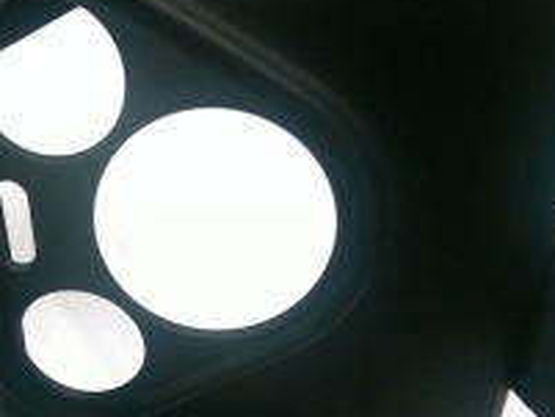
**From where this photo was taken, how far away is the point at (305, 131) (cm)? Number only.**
7.6

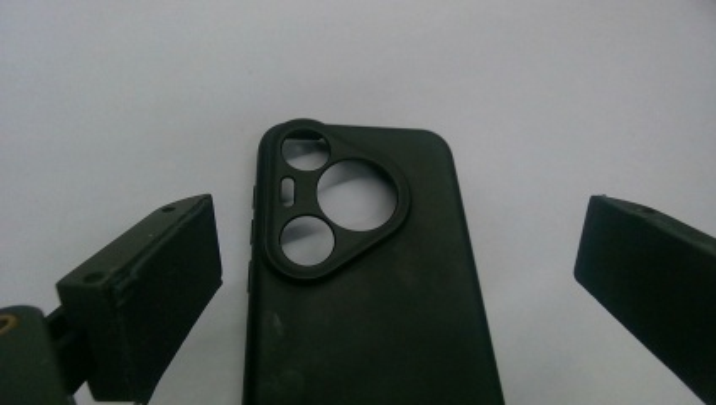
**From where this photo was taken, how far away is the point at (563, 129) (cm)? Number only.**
18.0

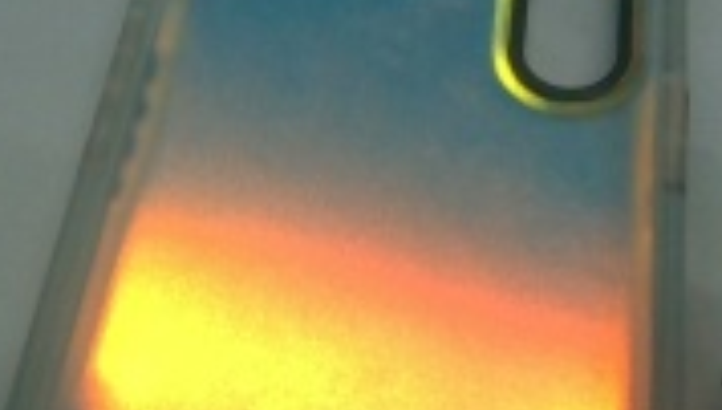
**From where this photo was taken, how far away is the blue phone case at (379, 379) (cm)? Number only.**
10.3

